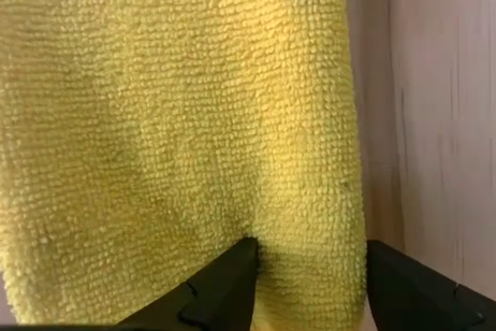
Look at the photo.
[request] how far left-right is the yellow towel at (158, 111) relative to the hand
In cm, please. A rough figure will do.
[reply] 4 cm to the left to line up with the yellow towel at (158, 111).
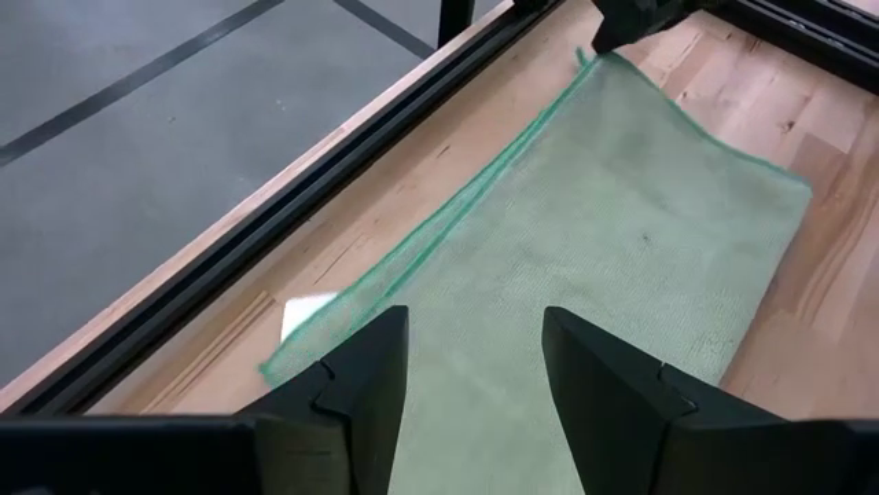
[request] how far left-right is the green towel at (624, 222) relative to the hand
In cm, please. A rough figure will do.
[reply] 12 cm to the right to line up with the green towel at (624, 222).
